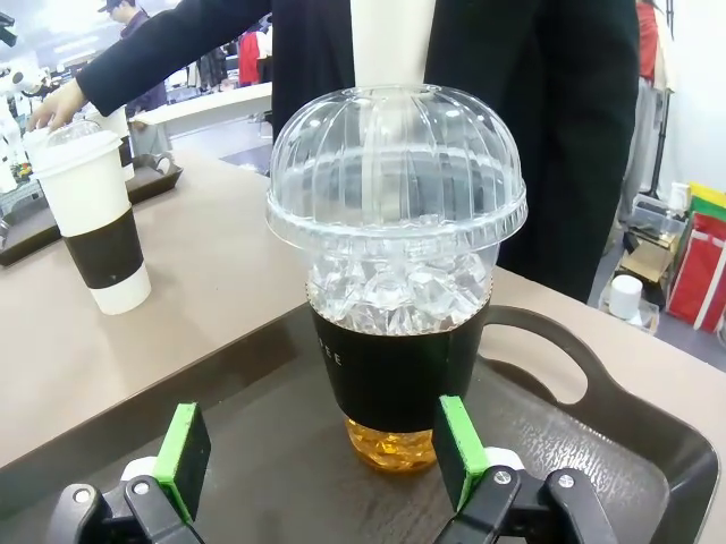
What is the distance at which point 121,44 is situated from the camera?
1.601 ft

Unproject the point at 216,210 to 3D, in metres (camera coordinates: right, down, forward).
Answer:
(-0.205, -0.103, 0.545)

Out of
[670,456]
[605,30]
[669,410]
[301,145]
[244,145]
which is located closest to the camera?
[301,145]

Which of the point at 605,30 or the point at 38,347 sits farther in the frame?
the point at 38,347

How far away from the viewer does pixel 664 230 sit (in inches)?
60.52

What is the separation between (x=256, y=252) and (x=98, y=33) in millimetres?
6454

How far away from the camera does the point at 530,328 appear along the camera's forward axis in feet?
0.819

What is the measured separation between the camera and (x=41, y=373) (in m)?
0.283

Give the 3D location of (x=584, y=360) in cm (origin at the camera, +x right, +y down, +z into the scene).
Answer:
(13.5, 4.7, 22.3)

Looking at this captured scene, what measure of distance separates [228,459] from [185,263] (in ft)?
0.883

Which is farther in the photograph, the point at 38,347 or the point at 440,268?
the point at 38,347

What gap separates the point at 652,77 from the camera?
1813 mm

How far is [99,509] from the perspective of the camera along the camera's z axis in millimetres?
69

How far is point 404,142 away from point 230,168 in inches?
26.91

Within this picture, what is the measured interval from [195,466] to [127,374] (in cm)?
22.6

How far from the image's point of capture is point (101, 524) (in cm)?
6.8

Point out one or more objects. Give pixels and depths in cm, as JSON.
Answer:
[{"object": "cup", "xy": [397, 283], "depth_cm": 12.8}]

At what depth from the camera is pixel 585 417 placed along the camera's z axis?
0.703ft
